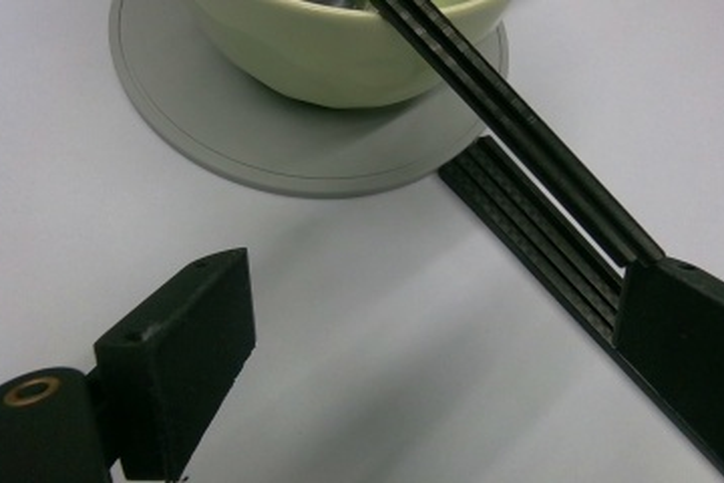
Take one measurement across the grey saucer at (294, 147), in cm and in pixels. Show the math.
Actual size ≈ 12.5 cm
Edge pixels: (115, 62), (440, 164)
Apparent size = sqrt((440 - 115)^2 + (164 - 62)^2) = 341 px
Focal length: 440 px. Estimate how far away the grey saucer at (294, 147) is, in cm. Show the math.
Depth = focal length * actual size / apparent size = 440 * 12.5 / 341 = 16.1 cm
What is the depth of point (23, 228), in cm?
13.6
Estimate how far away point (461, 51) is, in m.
0.078
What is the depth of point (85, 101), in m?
0.155
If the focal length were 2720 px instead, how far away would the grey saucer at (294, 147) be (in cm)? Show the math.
Depth = focal length * actual size / apparent size = 2720 * 12.5 / 341 = 99.7 cm
